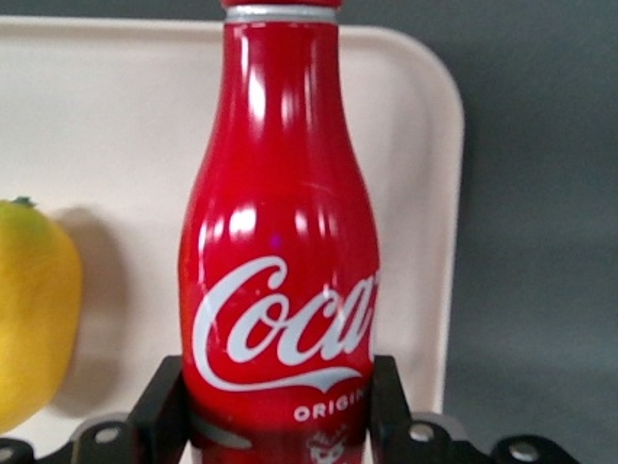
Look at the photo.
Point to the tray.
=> (10, 105)
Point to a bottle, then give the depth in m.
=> (279, 279), 0.11 m
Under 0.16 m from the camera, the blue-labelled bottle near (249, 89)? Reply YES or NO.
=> Can't see any blue-labelled bottle
